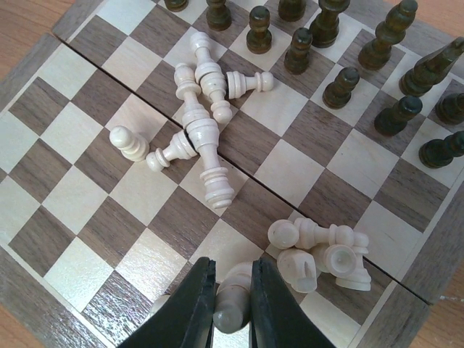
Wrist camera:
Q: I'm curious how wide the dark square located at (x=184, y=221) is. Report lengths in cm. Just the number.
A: 3.0
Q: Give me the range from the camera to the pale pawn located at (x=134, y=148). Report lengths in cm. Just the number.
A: 15.8
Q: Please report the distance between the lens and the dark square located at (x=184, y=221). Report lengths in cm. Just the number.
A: 16.1
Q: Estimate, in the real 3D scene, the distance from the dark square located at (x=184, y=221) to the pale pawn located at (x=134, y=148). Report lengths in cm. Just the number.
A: 5.0
